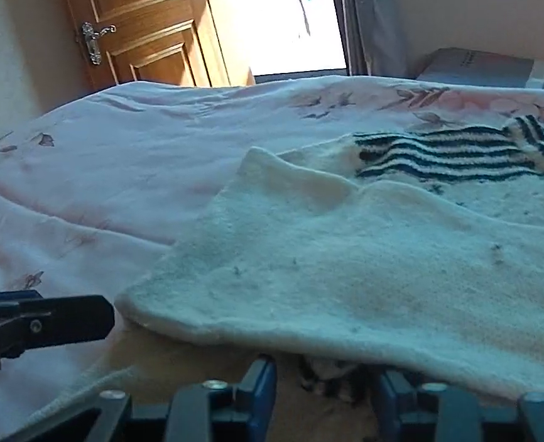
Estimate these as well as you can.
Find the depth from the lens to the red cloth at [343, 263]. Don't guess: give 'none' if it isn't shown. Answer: none
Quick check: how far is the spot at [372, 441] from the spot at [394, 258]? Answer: ~95 mm.
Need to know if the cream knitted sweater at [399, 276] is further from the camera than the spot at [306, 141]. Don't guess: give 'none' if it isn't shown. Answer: No.
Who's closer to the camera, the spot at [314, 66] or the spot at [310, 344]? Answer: The spot at [310, 344].
